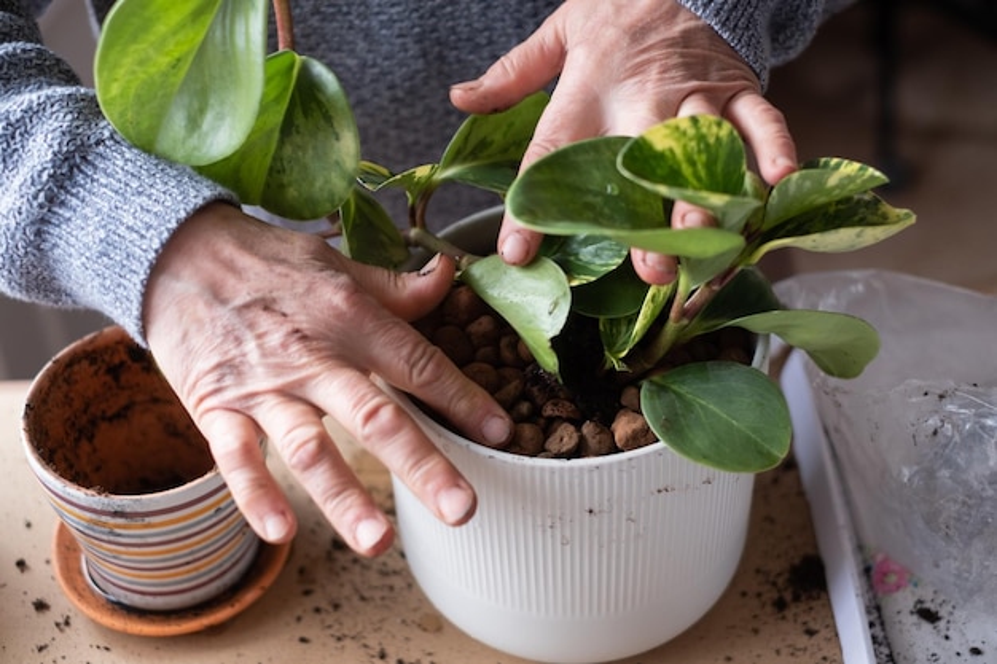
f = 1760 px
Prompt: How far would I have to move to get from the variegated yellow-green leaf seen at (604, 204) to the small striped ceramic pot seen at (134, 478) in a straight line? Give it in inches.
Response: 14

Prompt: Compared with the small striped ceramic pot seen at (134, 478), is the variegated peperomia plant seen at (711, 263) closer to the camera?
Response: Yes.

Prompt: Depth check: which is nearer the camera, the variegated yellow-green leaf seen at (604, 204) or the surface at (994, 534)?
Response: variegated yellow-green leaf seen at (604, 204)

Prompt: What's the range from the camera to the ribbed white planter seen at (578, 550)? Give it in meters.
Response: 0.83

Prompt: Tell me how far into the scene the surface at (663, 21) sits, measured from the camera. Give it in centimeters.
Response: 86

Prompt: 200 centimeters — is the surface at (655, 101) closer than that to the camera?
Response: Yes.

